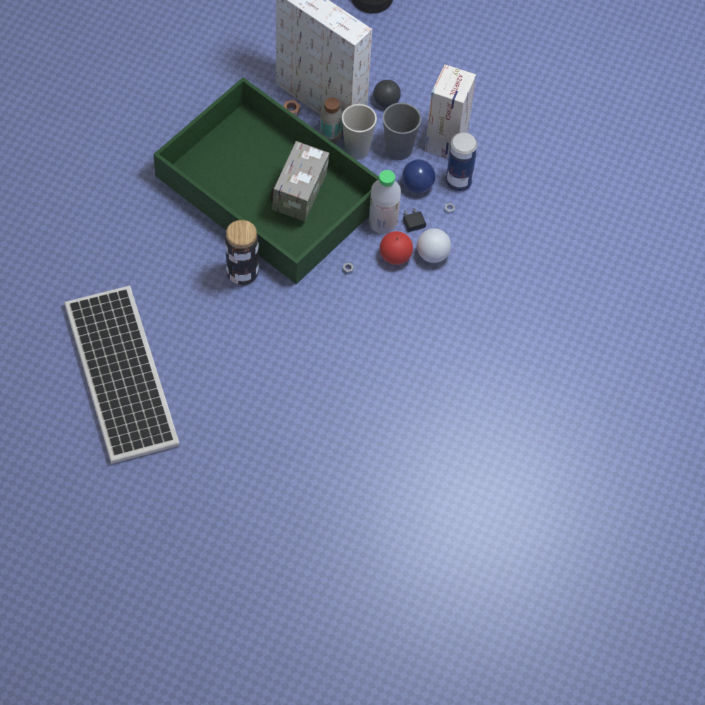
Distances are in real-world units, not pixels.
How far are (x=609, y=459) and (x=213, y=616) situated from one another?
2.595 ft

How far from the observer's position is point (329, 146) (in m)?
3.884

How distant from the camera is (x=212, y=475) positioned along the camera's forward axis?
358.8 centimetres

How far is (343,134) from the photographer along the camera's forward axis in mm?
3916

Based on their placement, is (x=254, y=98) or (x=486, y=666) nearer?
(x=486, y=666)

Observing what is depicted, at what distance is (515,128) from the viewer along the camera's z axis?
4.008 m

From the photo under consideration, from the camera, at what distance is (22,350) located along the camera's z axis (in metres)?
3.707

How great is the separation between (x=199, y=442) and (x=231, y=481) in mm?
100

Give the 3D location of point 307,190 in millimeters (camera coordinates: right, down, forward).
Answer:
(-88, -314, 3794)

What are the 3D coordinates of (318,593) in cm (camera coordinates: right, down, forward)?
(-6.1, 42.8, 347.9)

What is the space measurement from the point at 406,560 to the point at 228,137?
3.256 feet

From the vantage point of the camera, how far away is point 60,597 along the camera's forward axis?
345.8 cm

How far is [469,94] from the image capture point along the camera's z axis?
3.833 m

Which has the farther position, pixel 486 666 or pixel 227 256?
pixel 227 256

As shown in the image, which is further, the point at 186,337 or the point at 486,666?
the point at 186,337

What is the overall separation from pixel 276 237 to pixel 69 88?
56.3 centimetres

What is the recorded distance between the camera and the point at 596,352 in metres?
3.748
